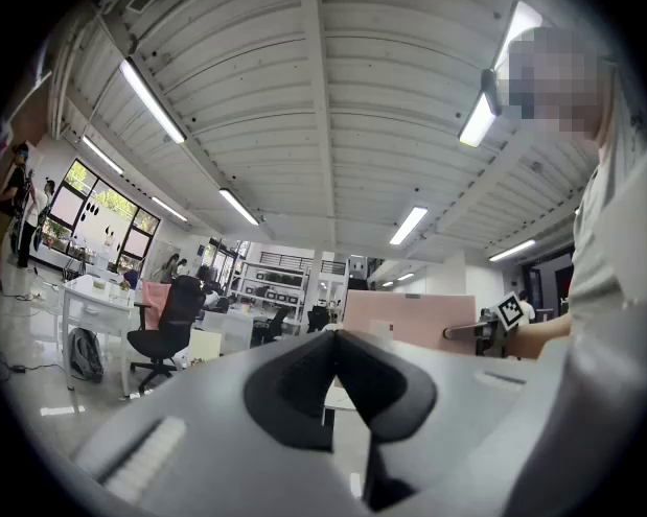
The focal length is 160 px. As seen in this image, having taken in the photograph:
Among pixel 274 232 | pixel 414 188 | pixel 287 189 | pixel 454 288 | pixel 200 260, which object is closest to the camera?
pixel 414 188

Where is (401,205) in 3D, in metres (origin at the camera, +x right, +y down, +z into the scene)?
(1.321, -0.901, 2.403)

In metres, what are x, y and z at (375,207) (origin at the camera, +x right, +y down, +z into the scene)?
(0.924, -0.910, 2.624)

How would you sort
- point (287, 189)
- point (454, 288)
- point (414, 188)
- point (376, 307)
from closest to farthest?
point (376, 307)
point (414, 188)
point (287, 189)
point (454, 288)

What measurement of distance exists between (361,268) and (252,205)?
14.842ft

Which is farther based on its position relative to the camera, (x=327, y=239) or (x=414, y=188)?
(x=327, y=239)

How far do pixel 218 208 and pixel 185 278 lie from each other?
9.109 ft

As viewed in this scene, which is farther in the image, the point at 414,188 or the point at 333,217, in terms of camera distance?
the point at 333,217

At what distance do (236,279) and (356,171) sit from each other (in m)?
4.14

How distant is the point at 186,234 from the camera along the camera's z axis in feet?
15.28

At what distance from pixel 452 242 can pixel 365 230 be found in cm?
215.2

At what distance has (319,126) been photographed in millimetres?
1241

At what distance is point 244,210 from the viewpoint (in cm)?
275.4

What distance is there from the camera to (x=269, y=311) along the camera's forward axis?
4.07m

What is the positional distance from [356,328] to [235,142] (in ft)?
8.35

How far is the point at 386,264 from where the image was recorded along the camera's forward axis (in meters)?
5.15

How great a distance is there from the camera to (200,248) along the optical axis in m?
5.04

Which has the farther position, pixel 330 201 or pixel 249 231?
pixel 249 231

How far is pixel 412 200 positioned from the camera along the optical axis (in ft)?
7.25

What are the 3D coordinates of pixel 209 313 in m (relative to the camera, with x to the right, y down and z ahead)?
(-1.054, 0.516, 1.245)

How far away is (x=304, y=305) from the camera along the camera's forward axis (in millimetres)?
3936

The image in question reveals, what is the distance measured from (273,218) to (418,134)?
3.34m

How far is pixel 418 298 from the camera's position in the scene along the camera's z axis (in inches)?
13.43
